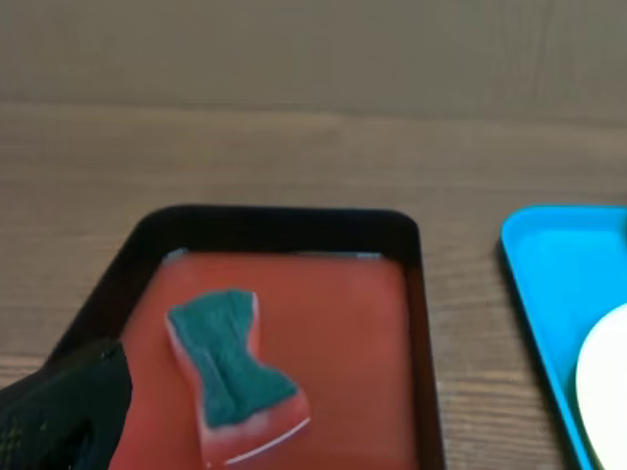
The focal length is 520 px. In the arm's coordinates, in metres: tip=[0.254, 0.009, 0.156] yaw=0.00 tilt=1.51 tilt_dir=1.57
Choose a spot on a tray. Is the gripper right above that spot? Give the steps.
Tray: pixel (571, 246)
Where the gripper would land: below the picture
Offset right in the picture ≈ 0.152 m
Offset up in the picture ≈ 0.260 m
Picture right, in the arm's axes = (cos(yaw), sin(yaw)) = (cos(0.00), sin(0.00)) = (1.000, 0.000)
Picture up, in the arm's axes = (-sin(yaw), cos(yaw)) = (0.000, 1.000)
Move = offset right × picture right + offset up × picture up = 0.152 × (1.000, 0.000) + 0.260 × (0.000, 1.000) = (0.152, 0.260) m
New position = tip + move = (0.254, 0.009) + (0.152, 0.260) = (0.406, 0.269) m
Distance to move = √(0.152² + 0.260²) = 0.301 m
Lined up (within 0.02 m)? 0.301 ≥ 0.02, so no
